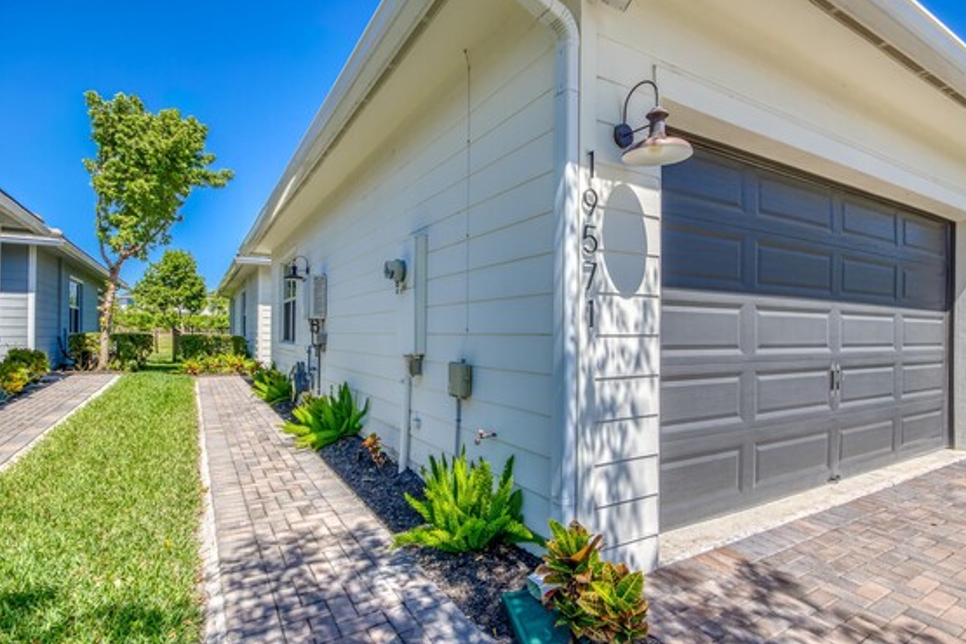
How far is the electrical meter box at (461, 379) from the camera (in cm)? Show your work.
Edges: (460, 360), (460, 399)
Actual size: about 27.3 cm
Size in the image = 399 - 360 = 39 px
Focal length: about 490 px
Distance = focal length * actual size / size in the image = 490 * 27.3 / 39 = 343.0 cm
